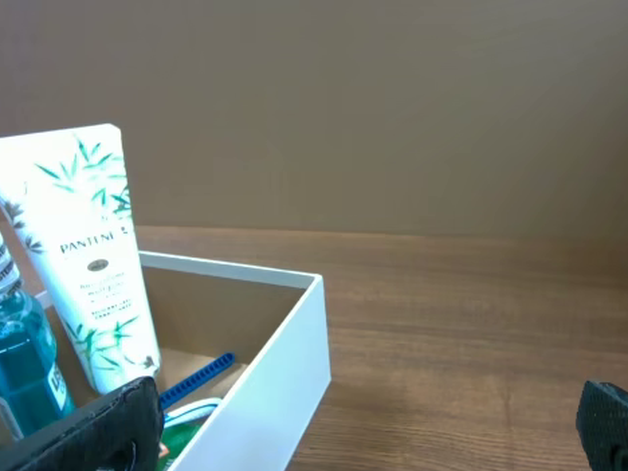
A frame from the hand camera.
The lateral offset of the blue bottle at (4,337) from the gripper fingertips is 7 in left.
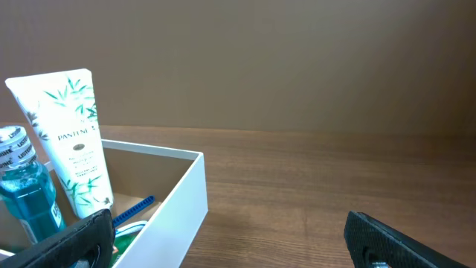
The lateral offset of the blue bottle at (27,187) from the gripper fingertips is 7 in left.
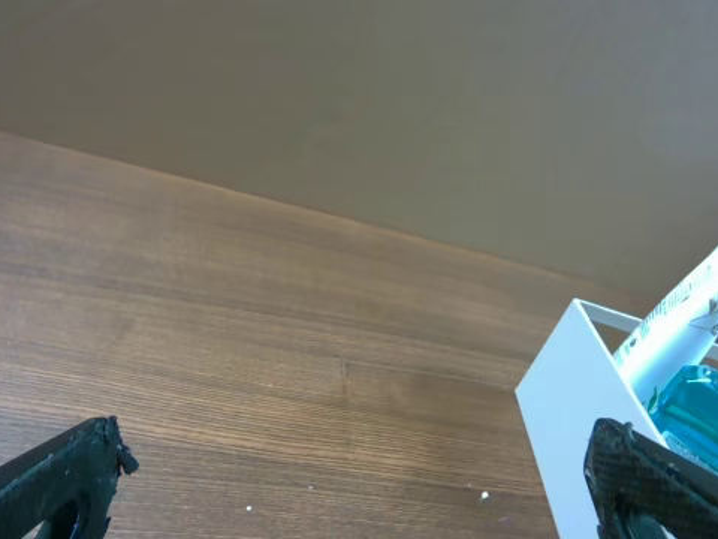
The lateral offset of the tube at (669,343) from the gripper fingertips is 8 in right.
